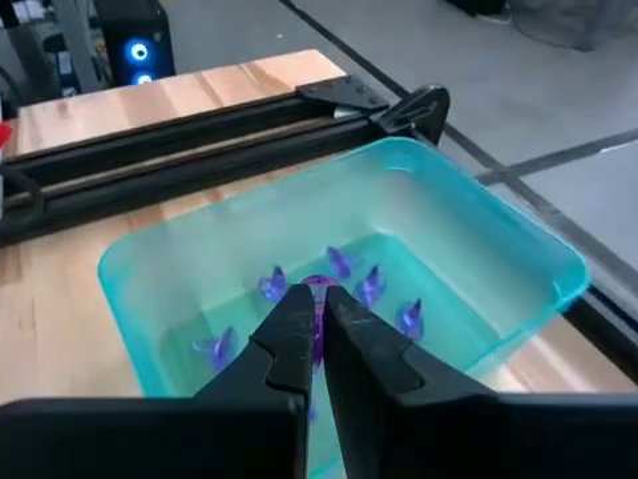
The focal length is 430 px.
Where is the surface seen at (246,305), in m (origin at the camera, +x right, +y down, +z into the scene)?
(-0.042, 0.038, 0.247)

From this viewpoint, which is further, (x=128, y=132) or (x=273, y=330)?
(x=128, y=132)

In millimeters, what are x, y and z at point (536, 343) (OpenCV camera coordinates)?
(117, 57, 244)

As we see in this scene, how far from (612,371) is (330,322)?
0.21 metres

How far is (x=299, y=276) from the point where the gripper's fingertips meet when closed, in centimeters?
15.4

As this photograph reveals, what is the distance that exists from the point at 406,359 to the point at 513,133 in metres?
2.14

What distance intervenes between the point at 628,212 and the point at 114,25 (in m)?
1.96

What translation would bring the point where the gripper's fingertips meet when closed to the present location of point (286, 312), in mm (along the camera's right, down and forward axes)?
(-8, -3, -22)

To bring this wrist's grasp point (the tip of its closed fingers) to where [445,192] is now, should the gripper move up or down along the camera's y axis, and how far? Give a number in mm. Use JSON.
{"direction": "up", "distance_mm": 45}

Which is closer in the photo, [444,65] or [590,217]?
[590,217]

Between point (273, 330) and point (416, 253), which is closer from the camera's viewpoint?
point (273, 330)

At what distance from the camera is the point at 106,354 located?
221 millimetres

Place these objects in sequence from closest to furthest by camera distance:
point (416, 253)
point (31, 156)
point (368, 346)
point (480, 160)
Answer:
point (368, 346), point (416, 253), point (31, 156), point (480, 160)

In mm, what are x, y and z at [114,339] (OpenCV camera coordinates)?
(-111, 55, 228)

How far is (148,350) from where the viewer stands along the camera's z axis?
20.4cm

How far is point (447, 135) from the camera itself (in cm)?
194.9

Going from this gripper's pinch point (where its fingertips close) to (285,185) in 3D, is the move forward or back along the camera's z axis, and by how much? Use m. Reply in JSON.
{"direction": "forward", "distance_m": 0.122}

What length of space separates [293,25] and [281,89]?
263.6cm

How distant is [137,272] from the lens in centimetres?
19.7

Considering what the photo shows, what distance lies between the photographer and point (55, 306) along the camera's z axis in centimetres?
23.9

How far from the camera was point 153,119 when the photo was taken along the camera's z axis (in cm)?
38.0

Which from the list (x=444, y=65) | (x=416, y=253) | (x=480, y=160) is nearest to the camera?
(x=416, y=253)

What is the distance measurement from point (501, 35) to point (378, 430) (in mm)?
3232

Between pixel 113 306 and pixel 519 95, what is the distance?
2.46 metres

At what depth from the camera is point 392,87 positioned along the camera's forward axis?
2234mm

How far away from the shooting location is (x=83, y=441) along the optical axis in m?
0.03

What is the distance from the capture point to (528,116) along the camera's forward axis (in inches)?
82.78
